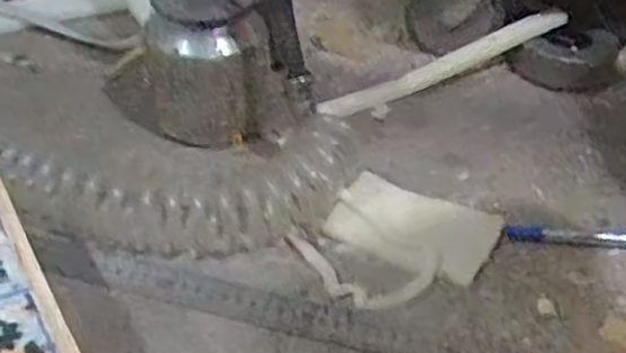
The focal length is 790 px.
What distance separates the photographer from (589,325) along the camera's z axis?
0.54 m

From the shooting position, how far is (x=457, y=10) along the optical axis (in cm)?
77.2

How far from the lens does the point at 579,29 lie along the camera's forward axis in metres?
0.80

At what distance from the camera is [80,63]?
76.0 cm

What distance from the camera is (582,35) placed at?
2.622 ft

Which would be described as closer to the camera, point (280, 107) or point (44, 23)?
point (280, 107)

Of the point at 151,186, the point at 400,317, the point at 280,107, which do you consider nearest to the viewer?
the point at 400,317

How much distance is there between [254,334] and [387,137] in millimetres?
247

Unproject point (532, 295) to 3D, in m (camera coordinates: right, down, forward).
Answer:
(0.157, 0.085, 0.565)

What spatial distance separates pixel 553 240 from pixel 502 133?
15.2 cm

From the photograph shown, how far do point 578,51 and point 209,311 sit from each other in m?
0.48

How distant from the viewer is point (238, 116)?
65.1cm

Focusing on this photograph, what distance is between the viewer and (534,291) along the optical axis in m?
0.57

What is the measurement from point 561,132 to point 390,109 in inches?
6.38

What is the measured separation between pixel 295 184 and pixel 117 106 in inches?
8.31

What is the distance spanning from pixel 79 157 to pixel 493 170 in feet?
1.14

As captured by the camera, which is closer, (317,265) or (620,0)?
(317,265)

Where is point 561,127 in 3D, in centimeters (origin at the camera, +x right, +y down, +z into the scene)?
(23.5, -4.6, 74.2)

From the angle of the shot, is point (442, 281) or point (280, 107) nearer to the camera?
point (442, 281)

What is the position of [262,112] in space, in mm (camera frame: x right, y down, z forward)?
(-43, -54, 672)

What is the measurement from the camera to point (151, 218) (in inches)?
23.22

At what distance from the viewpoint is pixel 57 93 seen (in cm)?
69.9

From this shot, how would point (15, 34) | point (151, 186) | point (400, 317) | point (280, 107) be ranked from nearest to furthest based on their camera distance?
point (400, 317) → point (151, 186) → point (280, 107) → point (15, 34)
